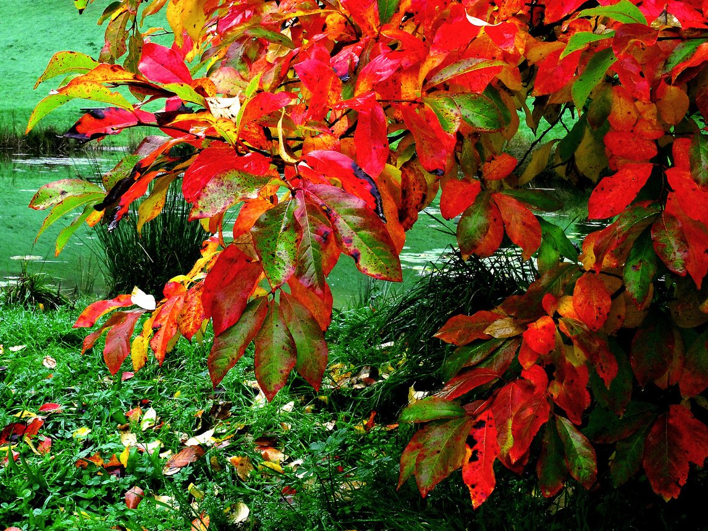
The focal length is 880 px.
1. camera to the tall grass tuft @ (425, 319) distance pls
3.67 m
